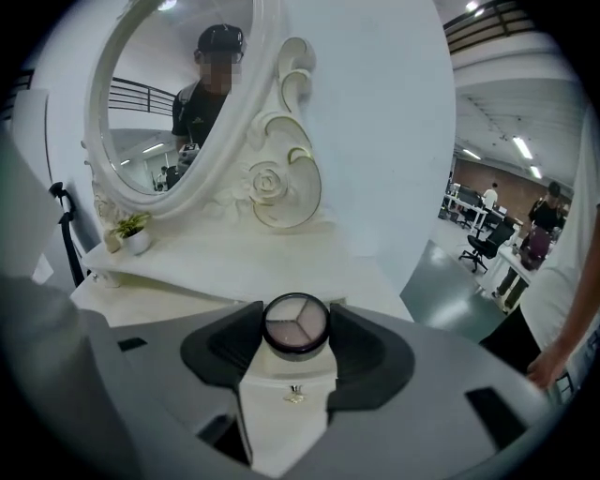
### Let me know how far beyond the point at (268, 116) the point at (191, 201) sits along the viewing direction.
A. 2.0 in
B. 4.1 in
A.

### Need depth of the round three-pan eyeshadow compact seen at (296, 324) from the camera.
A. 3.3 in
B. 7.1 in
A.

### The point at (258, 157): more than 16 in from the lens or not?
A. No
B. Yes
A.

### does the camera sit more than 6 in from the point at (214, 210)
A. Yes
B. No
A.

